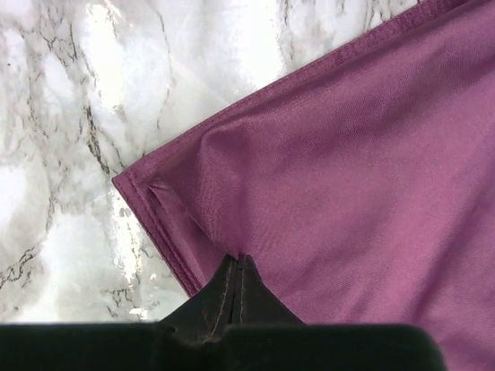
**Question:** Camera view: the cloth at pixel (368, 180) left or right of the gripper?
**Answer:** To bring the tool in line with the cloth at pixel (368, 180), nudge it right.

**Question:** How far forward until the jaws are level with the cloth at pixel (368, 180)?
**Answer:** Only counting the approach direction, the cloth at pixel (368, 180) is forward of the fingertip plane by 0.043 m.

